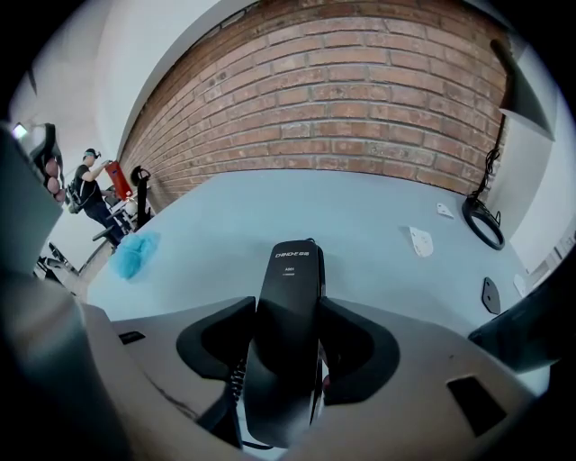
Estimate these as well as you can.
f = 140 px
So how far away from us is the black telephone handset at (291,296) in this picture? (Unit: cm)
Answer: approx. 10.4 centimetres
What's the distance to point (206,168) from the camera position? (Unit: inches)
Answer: approx. 28.4 inches
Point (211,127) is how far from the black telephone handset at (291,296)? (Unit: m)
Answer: approx. 0.786 metres
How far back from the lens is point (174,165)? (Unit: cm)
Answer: approx. 83.0 centimetres
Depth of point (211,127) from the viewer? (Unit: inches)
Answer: approx. 20.7 inches
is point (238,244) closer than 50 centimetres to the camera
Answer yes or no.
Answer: yes
